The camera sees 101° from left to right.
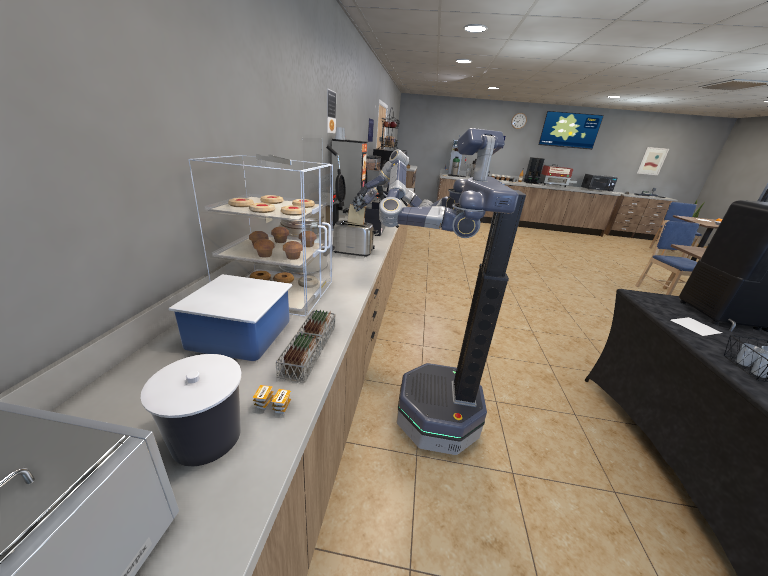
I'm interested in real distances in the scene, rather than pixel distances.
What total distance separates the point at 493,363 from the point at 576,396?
1.969 ft

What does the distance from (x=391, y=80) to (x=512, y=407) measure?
536.5 centimetres

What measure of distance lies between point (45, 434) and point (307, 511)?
77.1cm

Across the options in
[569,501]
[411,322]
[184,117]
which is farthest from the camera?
[411,322]

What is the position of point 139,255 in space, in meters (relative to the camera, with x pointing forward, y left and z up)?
(0.973, 0.755, 0.100)

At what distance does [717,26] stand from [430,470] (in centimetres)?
352.1

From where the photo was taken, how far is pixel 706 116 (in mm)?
6187

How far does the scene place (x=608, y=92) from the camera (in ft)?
15.732

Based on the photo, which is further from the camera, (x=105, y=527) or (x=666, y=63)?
(x=666, y=63)

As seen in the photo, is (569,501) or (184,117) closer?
(184,117)

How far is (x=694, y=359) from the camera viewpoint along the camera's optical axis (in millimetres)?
1552

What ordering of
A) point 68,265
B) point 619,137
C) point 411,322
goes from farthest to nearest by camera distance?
point 619,137 → point 411,322 → point 68,265

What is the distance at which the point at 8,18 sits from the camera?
61.4 centimetres

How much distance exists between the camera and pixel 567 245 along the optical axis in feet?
19.609

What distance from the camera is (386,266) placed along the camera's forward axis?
8.054 feet

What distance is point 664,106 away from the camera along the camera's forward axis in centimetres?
558.0

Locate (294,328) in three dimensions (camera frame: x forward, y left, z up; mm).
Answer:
(1167, 332, -150)

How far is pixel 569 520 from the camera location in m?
1.507

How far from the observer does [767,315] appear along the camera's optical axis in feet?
5.682

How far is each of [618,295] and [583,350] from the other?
2.715 ft

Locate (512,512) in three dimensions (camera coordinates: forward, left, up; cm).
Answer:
(151.9, -62.0, -108.3)

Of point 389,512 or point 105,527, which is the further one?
point 389,512

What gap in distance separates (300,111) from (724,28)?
3017 millimetres
